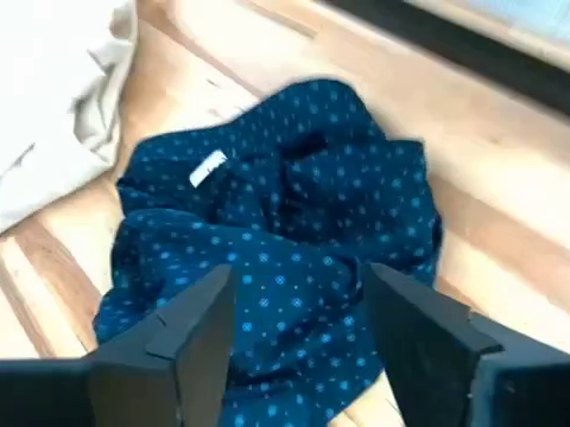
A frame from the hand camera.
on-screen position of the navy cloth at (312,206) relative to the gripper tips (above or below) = above
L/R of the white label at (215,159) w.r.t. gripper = left
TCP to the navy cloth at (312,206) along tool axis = 143 mm
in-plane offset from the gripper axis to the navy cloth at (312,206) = 19 mm right; 28 mm down
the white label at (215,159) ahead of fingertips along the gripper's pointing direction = 185 mm
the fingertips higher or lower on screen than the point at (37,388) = higher
